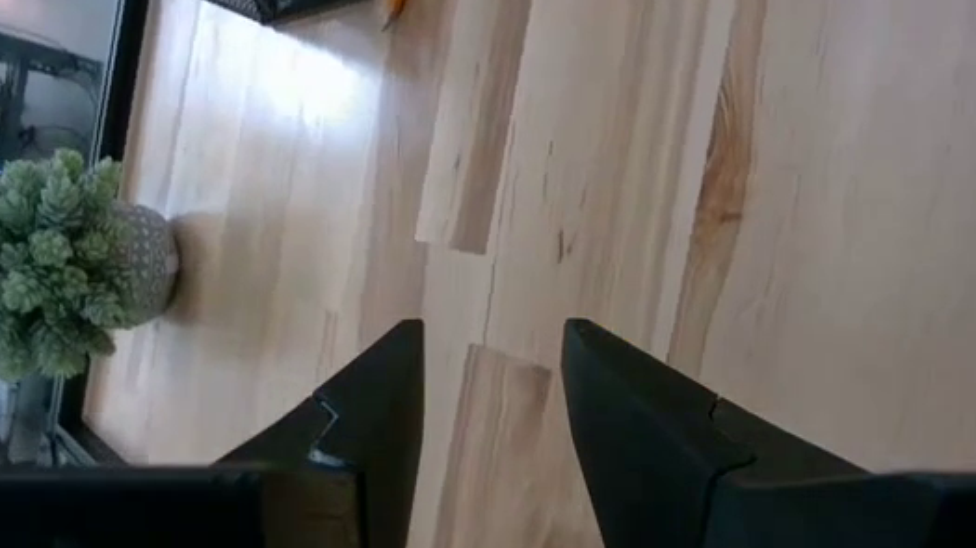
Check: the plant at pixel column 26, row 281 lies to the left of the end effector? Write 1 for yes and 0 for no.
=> 1
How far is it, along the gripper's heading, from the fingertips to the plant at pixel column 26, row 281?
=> About 8.6 in
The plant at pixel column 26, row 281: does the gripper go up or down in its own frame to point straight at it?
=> Down
